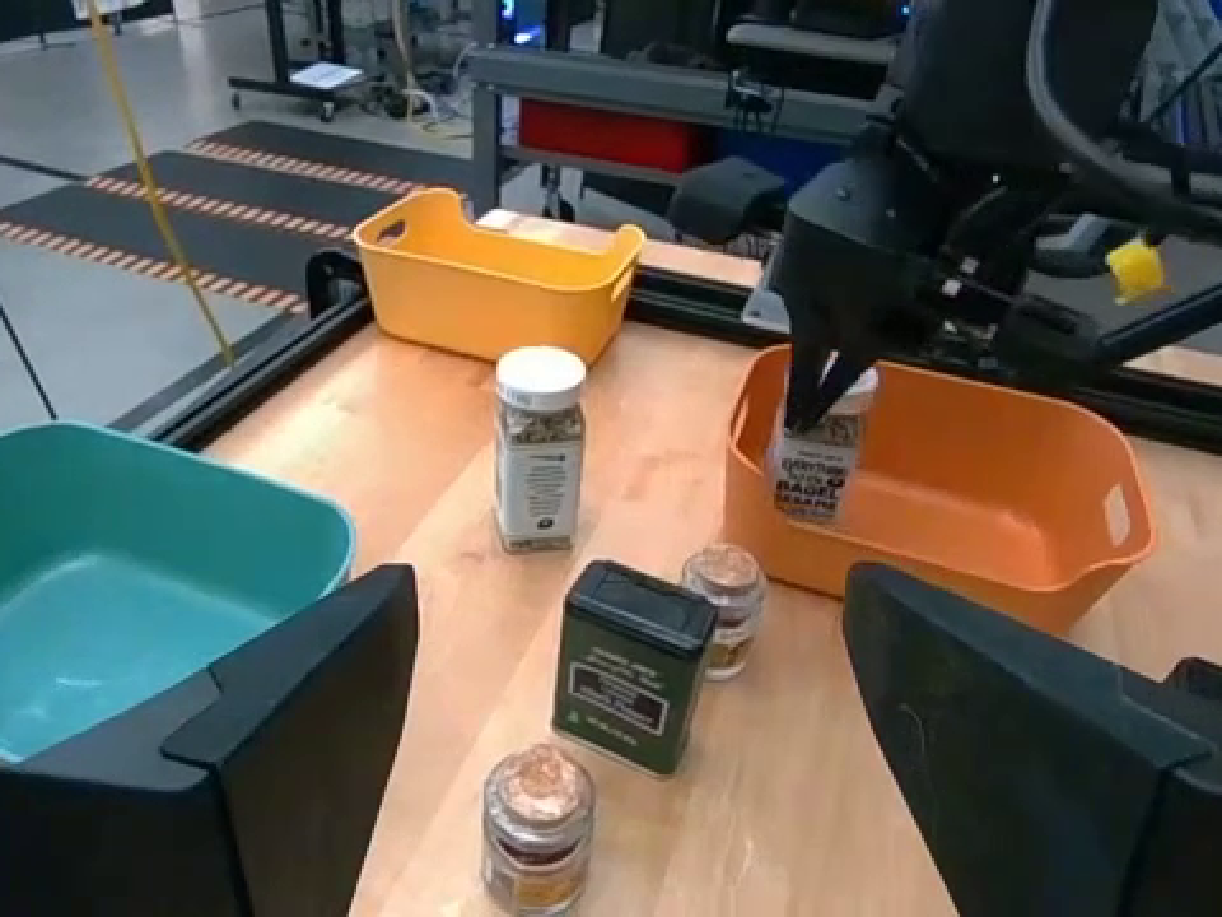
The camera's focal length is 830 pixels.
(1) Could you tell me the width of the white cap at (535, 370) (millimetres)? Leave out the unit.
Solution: 43
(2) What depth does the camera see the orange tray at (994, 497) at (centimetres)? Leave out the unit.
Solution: 50.3
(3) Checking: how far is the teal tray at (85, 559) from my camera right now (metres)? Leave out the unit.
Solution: 0.429
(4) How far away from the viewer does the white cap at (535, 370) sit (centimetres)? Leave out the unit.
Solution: 41.3
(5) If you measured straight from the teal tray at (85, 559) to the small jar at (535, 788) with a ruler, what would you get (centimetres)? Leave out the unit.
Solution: 28.6
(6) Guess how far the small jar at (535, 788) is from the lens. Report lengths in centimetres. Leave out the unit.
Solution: 28.4
